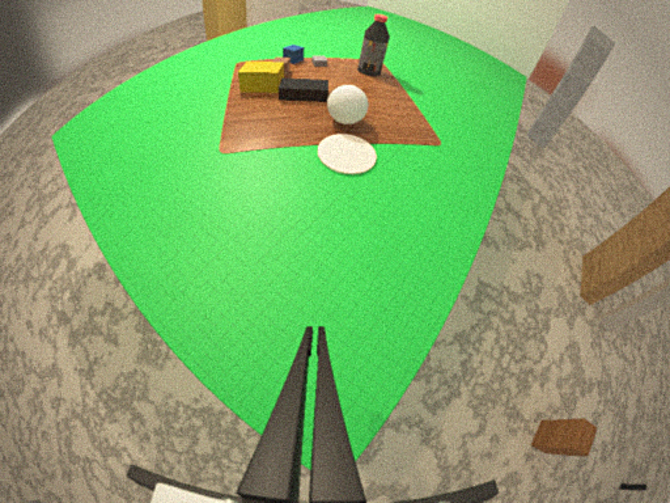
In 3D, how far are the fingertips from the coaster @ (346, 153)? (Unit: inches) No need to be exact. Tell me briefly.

13 inches away.

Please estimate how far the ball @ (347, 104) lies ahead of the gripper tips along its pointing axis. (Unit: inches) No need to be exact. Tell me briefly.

The ball @ (347, 104): 14 inches.

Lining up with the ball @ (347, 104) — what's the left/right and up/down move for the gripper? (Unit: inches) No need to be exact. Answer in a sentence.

The move is 1 inch right and 6 inches up.

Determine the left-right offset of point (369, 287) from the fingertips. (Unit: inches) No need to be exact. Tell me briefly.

2 inches right, roughly.

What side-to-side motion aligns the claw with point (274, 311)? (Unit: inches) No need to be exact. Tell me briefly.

About 2 inches left.

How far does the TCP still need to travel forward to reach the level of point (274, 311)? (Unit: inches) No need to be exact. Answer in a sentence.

That'd be 5 inches.

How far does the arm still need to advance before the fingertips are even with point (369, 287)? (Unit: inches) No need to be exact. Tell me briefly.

About 6 inches, forward only.

